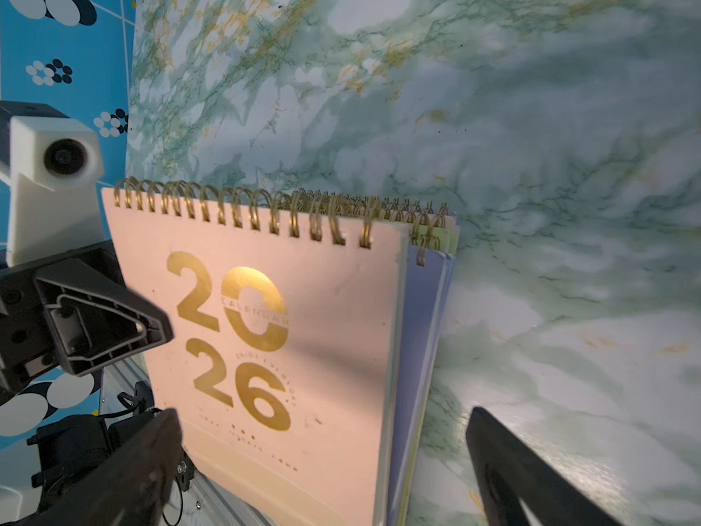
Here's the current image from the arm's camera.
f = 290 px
TCP approach distance the peach-pink spiral-bound cardboard calendar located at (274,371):
0.028 m
the peach-pink spiral-bound cardboard calendar L-R distance from jaws:
Left 0.018 m
